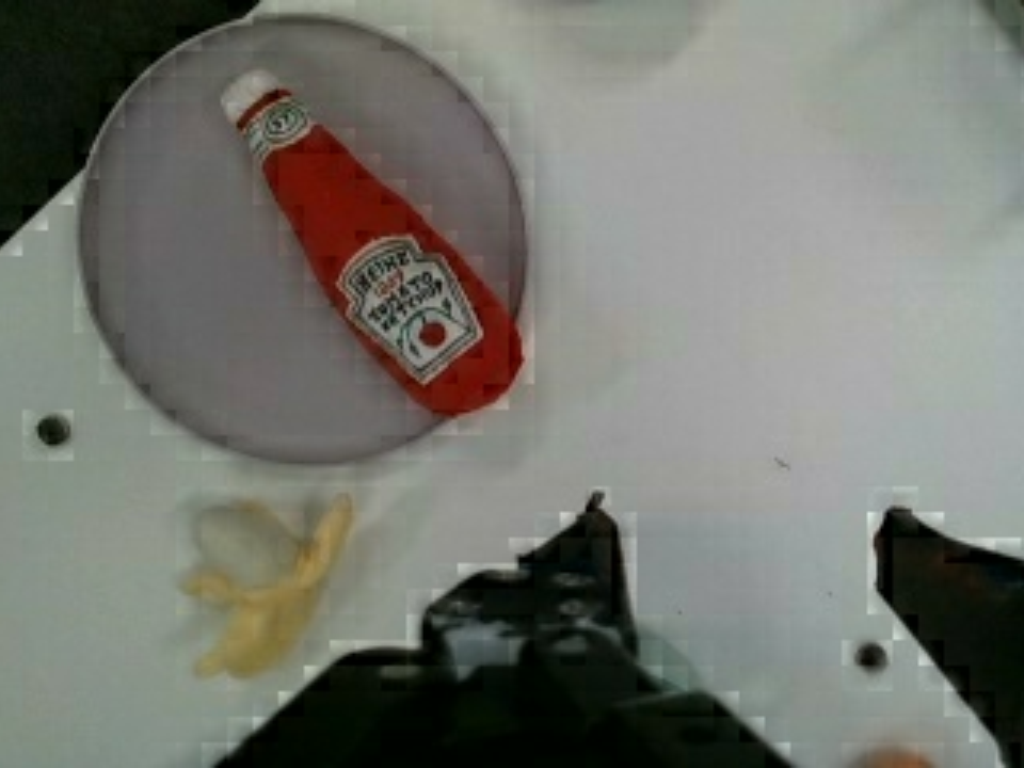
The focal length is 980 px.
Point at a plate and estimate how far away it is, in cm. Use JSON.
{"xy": [171, 321], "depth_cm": 50.8}
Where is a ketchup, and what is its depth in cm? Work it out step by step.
Location: (379, 273)
Opposite edges: (226, 93), (498, 395)
Span in pixels = √((498 - 226)² + (395 - 93)²) = 406 px
Physical span ≈ 20.4 cm
Distance = focal length × physical span / span in pixels = 980 × 20.4 / 406 = 49.2 cm
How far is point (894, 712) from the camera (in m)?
0.54
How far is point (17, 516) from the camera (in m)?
0.52
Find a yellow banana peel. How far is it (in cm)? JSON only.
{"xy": [260, 584], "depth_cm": 52.9}
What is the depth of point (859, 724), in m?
0.54
